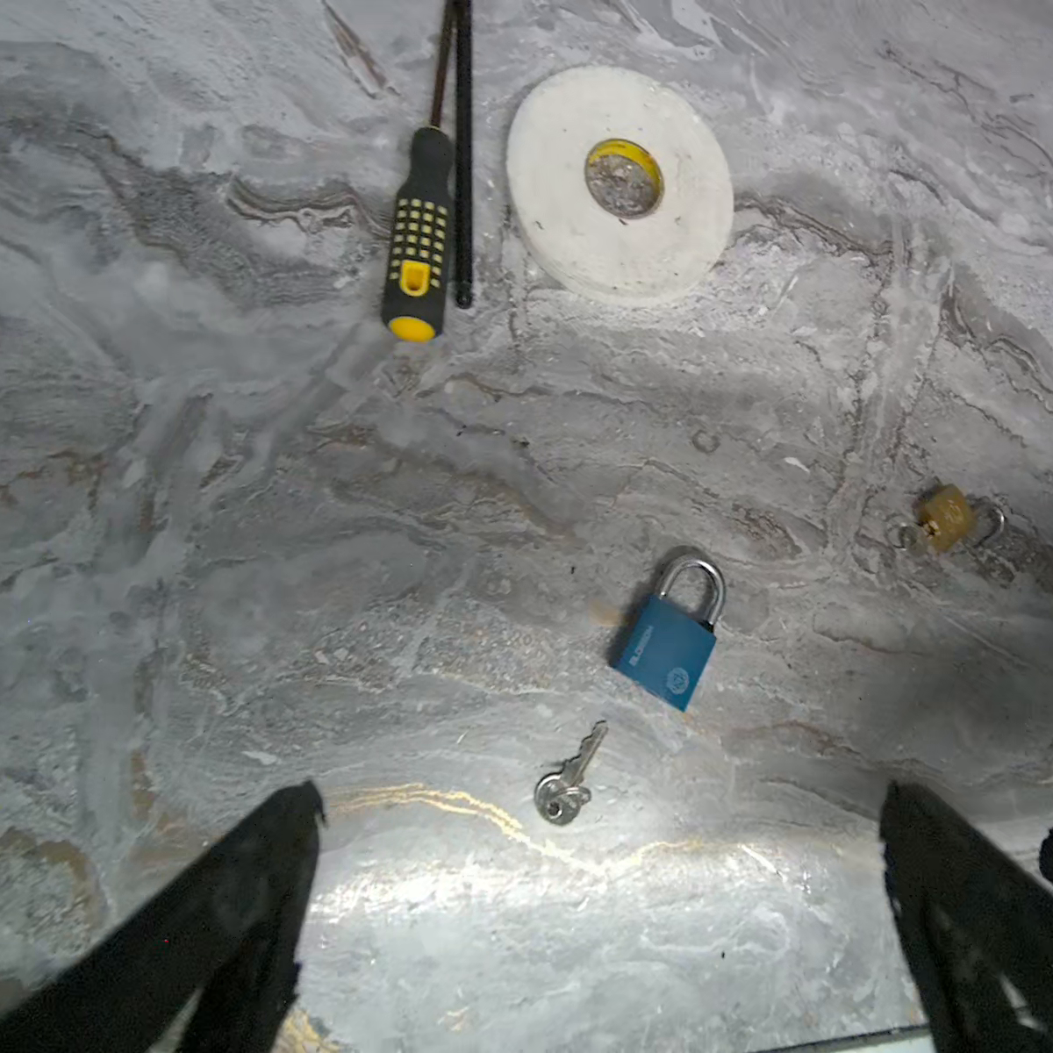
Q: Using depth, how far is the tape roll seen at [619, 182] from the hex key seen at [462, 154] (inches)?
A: 3.1
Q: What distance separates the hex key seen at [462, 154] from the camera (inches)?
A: 10.9
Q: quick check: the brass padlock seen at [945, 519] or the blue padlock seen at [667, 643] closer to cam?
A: blue padlock
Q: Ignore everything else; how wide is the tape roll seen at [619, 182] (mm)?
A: 116
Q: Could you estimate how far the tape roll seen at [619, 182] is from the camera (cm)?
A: 30.3
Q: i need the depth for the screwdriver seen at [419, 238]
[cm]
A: 24.4
